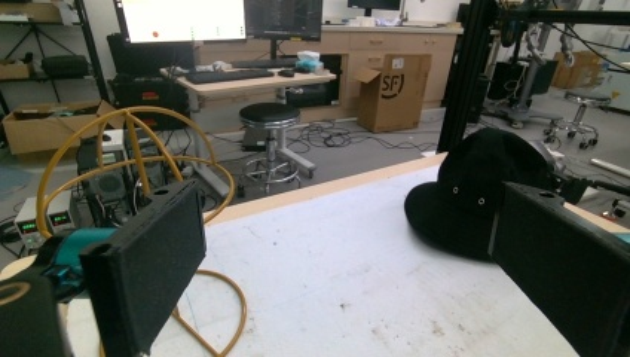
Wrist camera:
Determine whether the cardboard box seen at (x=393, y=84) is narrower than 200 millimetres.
No.
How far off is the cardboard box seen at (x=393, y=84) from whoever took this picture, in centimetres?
That's 268.6 centimetres.
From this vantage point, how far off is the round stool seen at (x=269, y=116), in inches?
I'd say 64.1 inches.
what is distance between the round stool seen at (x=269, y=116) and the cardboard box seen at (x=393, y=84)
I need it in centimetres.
Looks like 145.5 centimetres.
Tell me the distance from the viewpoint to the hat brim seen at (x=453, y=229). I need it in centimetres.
That's 51.1 centimetres.
